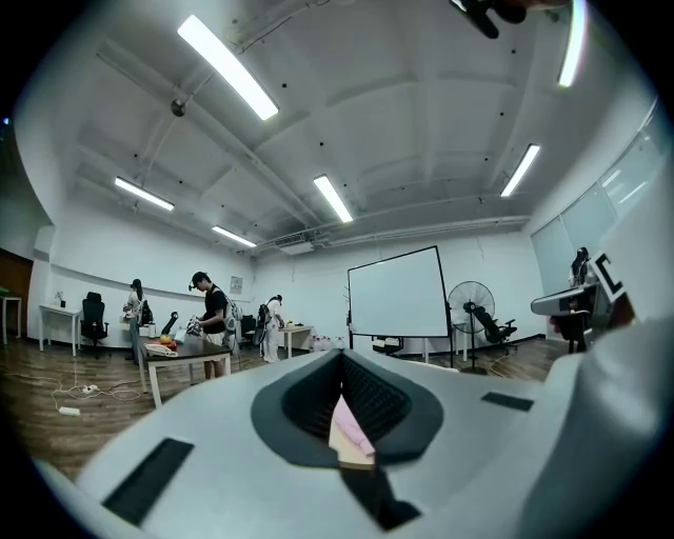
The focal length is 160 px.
Estimate the distance between the camera and the spot at pixel (249, 204). (Unit: meters) -> ~3.23 m
Which one is more in the foreground, the spot at pixel (416, 166) or the people at (213, 317)? -> The people at (213, 317)
